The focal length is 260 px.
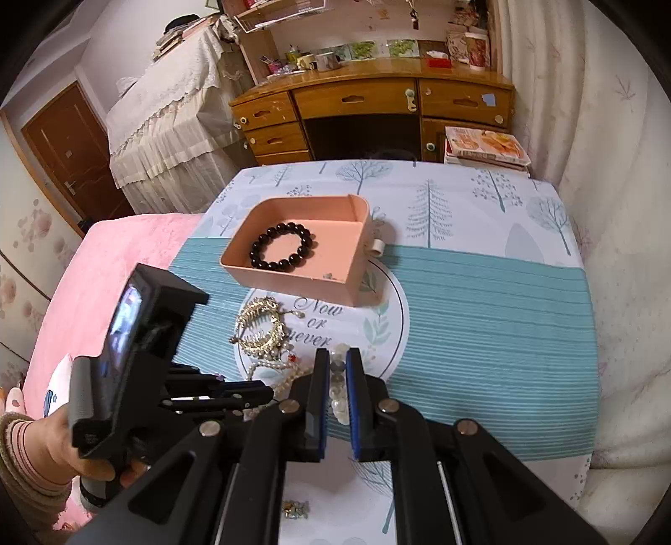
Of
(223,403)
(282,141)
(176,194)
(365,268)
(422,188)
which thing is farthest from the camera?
(176,194)

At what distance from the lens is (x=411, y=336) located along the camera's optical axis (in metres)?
0.248

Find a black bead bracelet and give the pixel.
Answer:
[282,247]

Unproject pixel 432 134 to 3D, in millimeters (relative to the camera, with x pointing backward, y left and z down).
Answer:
(-793, -363, -586)

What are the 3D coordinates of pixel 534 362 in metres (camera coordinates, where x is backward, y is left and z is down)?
(-0.196, -0.201, 0.075)

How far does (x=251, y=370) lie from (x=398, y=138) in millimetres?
1218

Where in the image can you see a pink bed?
(105, 273)

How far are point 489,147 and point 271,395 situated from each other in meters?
0.778

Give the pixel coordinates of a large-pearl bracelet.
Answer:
[338,386]

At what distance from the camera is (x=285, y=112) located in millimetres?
891

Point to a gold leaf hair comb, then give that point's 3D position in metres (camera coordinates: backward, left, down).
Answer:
(260, 327), at (-0.293, 0.090, 0.045)

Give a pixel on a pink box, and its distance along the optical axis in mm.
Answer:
(357, 277), 272 mm

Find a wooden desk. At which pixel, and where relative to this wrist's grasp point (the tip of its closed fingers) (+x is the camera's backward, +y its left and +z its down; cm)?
(378, 109), offset (-65.2, -15.5, -70.9)

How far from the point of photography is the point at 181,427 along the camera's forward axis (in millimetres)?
110

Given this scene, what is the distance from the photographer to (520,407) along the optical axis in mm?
179

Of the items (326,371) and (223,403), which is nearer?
(326,371)

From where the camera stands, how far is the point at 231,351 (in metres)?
0.285

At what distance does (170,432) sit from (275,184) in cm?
44.9

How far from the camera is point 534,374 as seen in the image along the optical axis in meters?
0.190

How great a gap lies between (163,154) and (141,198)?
714 millimetres

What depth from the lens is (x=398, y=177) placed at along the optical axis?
38.5cm

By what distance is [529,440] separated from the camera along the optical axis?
0.518ft

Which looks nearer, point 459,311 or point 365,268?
point 459,311
